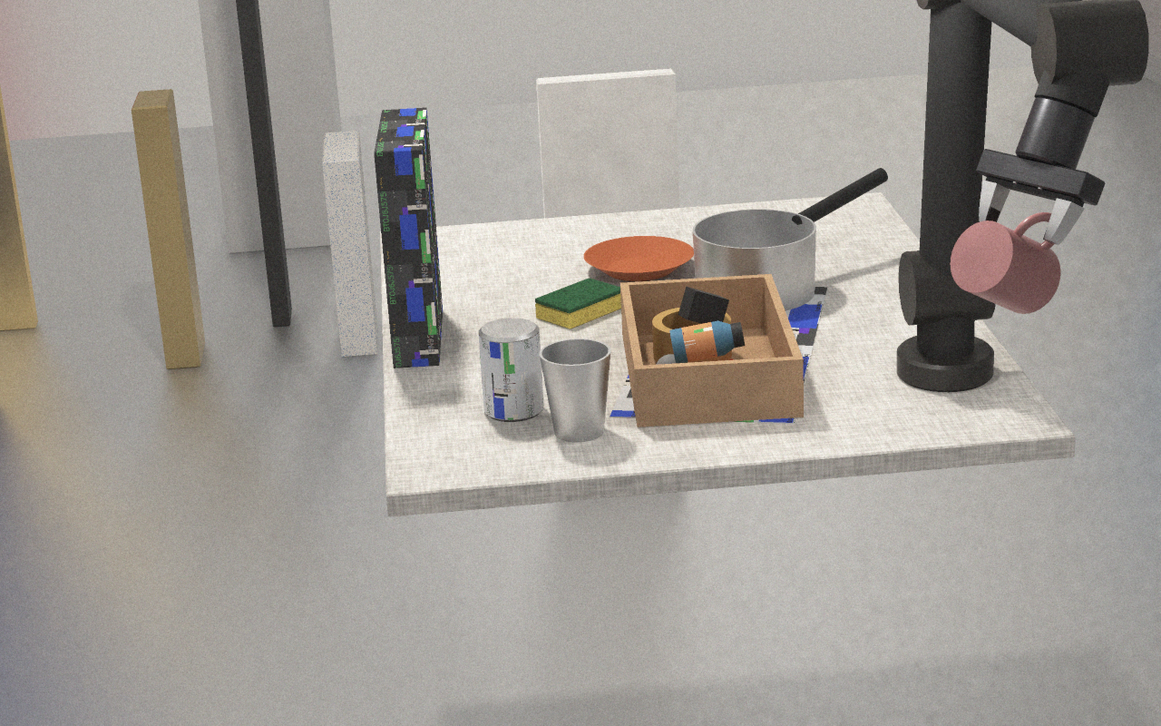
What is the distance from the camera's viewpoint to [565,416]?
94.13 inches

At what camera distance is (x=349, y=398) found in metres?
4.686

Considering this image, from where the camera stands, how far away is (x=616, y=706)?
3.408m

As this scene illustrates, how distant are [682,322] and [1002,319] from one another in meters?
2.473

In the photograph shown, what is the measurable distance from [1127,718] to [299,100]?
10.073 feet

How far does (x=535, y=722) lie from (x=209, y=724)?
0.551 meters

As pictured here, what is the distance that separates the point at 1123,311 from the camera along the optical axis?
16.257ft

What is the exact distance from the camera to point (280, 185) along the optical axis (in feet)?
18.460

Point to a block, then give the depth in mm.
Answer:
(702, 306), 2540 mm

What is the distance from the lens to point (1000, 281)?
2120 millimetres

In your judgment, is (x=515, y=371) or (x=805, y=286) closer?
(x=515, y=371)

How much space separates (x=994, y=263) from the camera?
2.129 metres

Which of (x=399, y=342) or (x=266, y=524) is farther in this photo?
(x=266, y=524)

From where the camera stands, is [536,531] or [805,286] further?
[536,531]

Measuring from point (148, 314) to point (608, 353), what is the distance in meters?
3.110

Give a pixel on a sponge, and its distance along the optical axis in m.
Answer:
[579, 303], 2.753 m

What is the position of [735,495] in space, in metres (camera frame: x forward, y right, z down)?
(4.126, 0.314, 0.268)

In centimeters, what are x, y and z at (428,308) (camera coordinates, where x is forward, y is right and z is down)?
(261.7, -19.5, -7.1)

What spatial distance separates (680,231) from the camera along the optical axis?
3101mm
